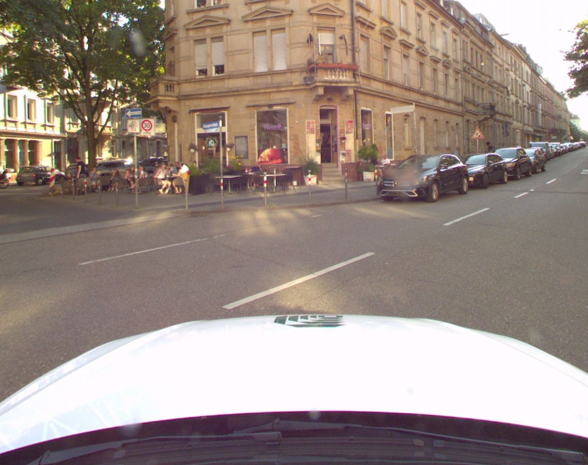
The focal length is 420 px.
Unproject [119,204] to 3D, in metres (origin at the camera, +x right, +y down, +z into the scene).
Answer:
(-6.26, -1.01, 15.34)

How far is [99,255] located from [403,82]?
2263 centimetres

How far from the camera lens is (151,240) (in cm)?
878

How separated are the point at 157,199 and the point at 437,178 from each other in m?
10.5

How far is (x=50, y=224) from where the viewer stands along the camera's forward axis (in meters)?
11.2

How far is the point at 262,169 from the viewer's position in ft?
66.4

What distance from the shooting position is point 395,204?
42.7ft

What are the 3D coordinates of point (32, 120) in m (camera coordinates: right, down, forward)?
(-22.25, -9.38, 35.25)

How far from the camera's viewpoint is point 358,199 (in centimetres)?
1420

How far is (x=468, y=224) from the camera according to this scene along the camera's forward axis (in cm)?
877

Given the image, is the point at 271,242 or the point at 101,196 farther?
the point at 101,196

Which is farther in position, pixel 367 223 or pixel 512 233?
pixel 367 223

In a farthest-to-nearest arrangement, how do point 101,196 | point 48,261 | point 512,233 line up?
point 101,196
point 512,233
point 48,261

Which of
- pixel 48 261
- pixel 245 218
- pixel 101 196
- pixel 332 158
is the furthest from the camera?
pixel 332 158

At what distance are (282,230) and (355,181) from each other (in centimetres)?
1247

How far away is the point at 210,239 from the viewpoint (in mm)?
8403

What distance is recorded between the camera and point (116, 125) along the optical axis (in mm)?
50262

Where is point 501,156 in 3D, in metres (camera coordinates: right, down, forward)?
(9.55, -3.43, 18.85)

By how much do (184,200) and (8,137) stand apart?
82.8 feet

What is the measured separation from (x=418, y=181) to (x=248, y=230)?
6177mm

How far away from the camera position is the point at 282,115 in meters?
24.2

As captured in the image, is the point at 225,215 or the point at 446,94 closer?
the point at 225,215

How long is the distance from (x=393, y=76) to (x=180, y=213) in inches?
658
